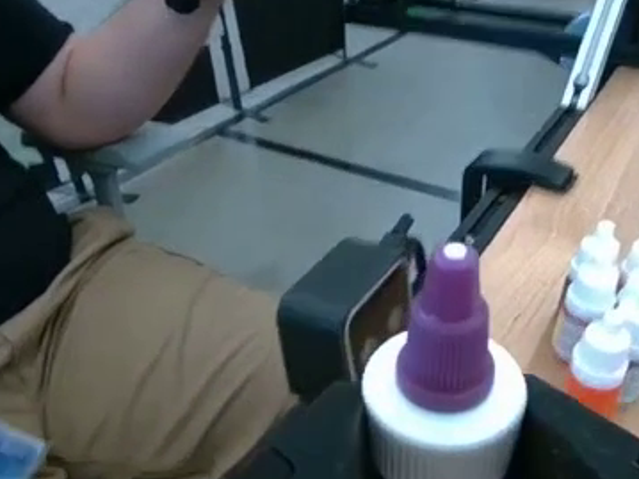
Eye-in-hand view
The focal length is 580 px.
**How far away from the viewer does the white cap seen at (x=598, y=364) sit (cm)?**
Its depth is about 18.4 cm.

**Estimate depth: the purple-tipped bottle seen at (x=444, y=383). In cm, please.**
That's 8.7 cm.

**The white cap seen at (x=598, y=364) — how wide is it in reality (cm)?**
Probably around 1.5 cm.

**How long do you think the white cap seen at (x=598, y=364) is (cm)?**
I'd say 2.4 cm.

